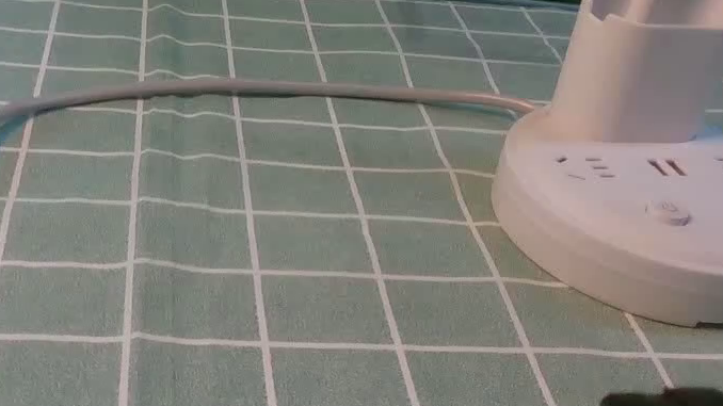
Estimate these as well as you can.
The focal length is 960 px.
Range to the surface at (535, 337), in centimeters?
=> It's about 33.8 cm away.
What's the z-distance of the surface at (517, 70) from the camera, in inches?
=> Around 20.1 in.
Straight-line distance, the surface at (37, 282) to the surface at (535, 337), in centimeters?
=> Around 17.2 cm, point to point.
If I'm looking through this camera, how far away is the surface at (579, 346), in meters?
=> About 0.337 m from the camera.
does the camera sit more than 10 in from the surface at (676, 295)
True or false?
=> True
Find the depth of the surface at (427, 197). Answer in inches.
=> About 15.7 in from the camera.
